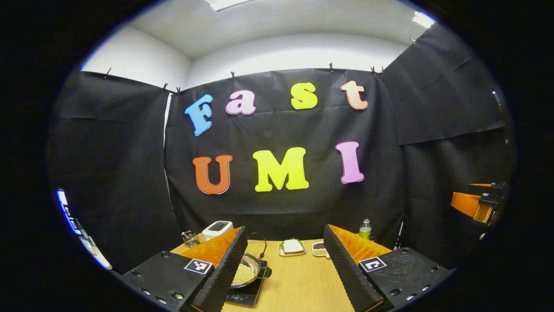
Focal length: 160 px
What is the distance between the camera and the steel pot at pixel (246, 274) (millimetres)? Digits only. 431
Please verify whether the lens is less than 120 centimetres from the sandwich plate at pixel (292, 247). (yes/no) Yes.
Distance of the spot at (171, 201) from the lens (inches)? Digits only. 37.2
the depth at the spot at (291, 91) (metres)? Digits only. 1.022
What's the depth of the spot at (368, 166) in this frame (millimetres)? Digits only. 882
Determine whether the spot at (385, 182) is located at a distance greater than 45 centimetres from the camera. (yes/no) Yes.
